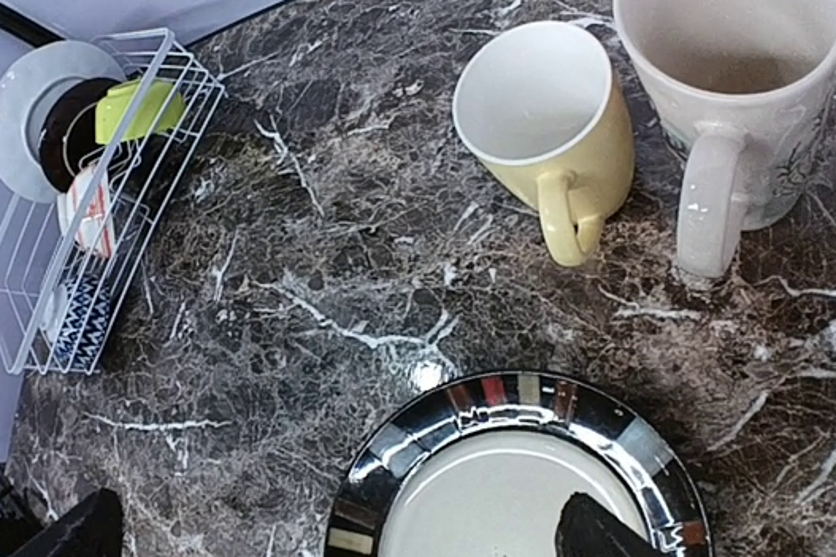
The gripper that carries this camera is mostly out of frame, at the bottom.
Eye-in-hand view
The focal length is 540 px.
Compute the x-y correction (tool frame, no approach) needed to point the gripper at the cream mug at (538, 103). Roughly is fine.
10 centimetres right / 4 centimetres up
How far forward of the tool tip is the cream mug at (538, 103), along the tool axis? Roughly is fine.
Roughly 21 centimetres
